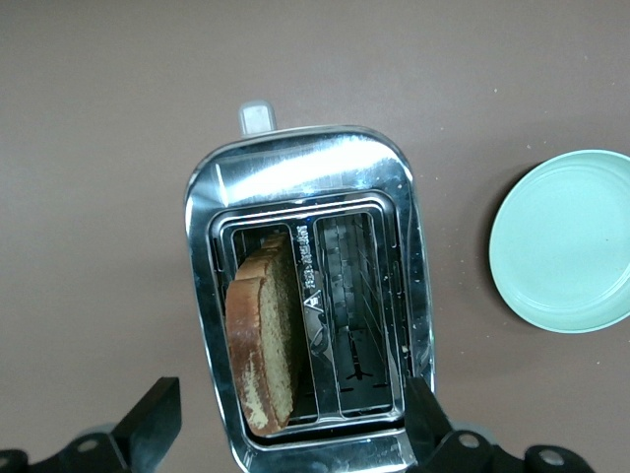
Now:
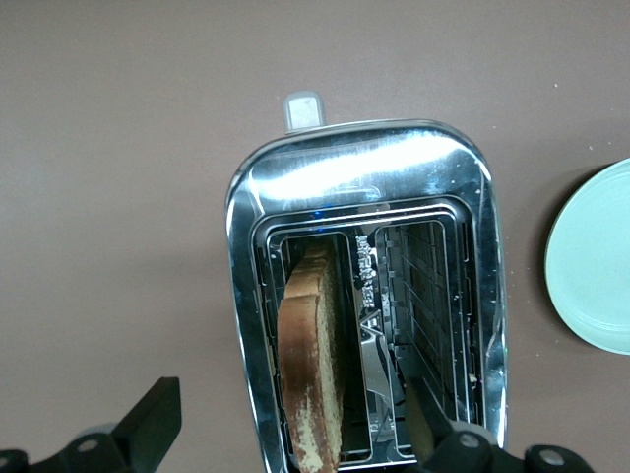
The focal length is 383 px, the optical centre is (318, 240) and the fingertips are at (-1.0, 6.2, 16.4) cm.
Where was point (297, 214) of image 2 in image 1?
[246, 208]
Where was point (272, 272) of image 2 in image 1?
[226, 259]
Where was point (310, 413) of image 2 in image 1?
[253, 375]
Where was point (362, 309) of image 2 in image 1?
[305, 290]
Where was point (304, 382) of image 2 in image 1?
[248, 348]
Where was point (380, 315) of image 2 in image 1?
[322, 295]
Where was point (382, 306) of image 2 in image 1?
[333, 291]
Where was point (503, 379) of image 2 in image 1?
[429, 349]
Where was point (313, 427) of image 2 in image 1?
[257, 386]
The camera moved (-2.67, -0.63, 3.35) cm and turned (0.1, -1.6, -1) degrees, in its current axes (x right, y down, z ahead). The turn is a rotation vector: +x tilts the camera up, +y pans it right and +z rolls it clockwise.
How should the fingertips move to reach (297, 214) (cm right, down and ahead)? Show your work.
Match in image 1: (246, 208)
Lens distortion: small
With the camera's turn undone = (246, 208) rotated by (-0.1, 1.6, 1) degrees = (258, 208)
Parallax in x = 258 − 297 = -39 px
Pixels from centre = 258 − 318 = -60 px
Depth = (focal length × move right − pixels from centre × move ahead) / parallax = (383 × (-2.67) − (-60) × 3.35) / (-39) = (-1022.61 − (-201)) / (-39) = -821.61 / (-39) = 21.1 cm
Right of the camera = (x − centre x) × depth / focal length = (297 − 318) × 21.1 / 383 = -1.2 cm
Down from the camera = (y − centre y) × depth / focal length = (214 − 240) × 21.1 / 383 = -1.4 cm
Offset = (right, down, depth) − fingertips = (-1.2, -1.4, 21.1) − (-1.0, 6.2, 16.4) = (-0.2, -7.6, 4.7) cm
Between the fingers? no
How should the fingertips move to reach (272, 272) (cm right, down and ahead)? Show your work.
Match in image 1: (226, 259)
Lens distortion: small
With the camera's turn undone = (226, 259) rotated by (-0.1, 1.6, 1) degrees = (237, 258)
Parallax in x = 237 − 272 = -35 px
Pixels from centre = 237 − 318 = -81 px
Depth = (focal length × move right − pixels from centre × move ahead) / parallax = (383 × (-2.67) − (-81) × 3.35) / (-35) = (-1022.61 − (-271.35)) / (-35) = -751.26 / (-35) = 21.5 cm
Right of the camera = (x − centre x) × depth / focal length = (272 − 318) × 21.5 / 383 = -2.6 cm
Down from the camera = (y − centre y) × depth / focal length = (272 − 240) × 21.5 / 383 = 1.8 cm
Offset = (right, down, depth) − fingertips = (-2.6, 1.8, 21.5) − (-1.0, 6.2, 16.4) = (-1.6, -4.4, 5.1) cm
Between the fingers? no
